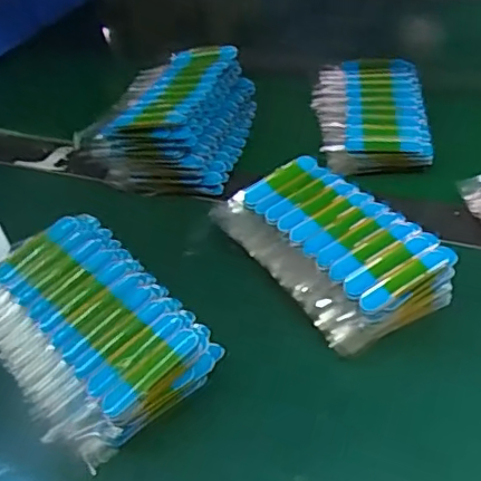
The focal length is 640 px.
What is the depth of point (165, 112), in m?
0.526
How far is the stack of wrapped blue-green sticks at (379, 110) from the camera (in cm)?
56.6
